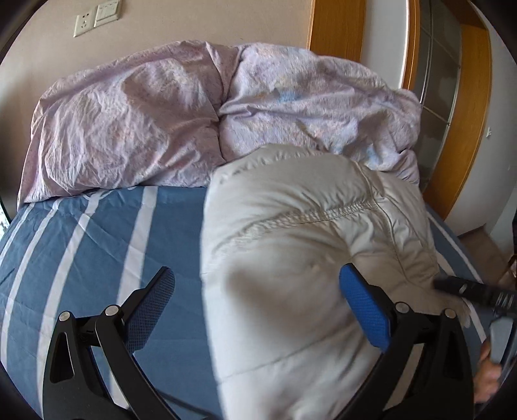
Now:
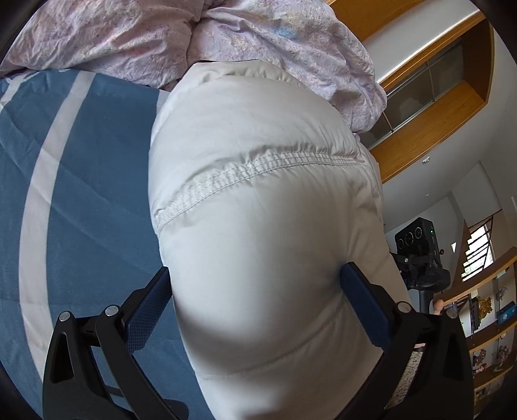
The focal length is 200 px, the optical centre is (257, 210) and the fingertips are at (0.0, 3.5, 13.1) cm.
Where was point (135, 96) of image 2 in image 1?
[193, 197]
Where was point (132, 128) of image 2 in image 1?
[196, 223]
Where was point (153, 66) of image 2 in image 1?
[198, 171]
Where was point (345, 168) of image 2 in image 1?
[339, 219]
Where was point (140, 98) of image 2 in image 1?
[197, 198]
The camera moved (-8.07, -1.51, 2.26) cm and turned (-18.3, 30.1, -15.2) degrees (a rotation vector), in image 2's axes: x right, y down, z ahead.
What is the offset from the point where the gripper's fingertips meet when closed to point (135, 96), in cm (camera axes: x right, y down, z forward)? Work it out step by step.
Match in image 1: (193, 197)
Lens distortion: too large to triangulate
Depth ≈ 18.8 cm
Right of the camera ≈ -15.5 cm
Down from the camera ≈ -14.5 cm
Offset = (right, down, depth) - fingertips = (-15.5, -14.5, 18.8) - (0.0, 3.5, 13.1) = (-15.5, -18.0, 5.7) cm
Between the fingers? no
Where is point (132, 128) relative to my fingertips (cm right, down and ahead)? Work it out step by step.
Match in image 1: (196, 223)
Lens distortion: too large to triangulate
Depth ≈ 17.3 cm
Right of the camera ≈ -13.6 cm
Down from the camera ≈ -9.0 cm
Offset = (right, down, depth) - fingertips = (-13.6, -9.0, 17.3) - (0.0, 3.5, 13.1) = (-13.6, -12.5, 4.2) cm
Between the fingers? no
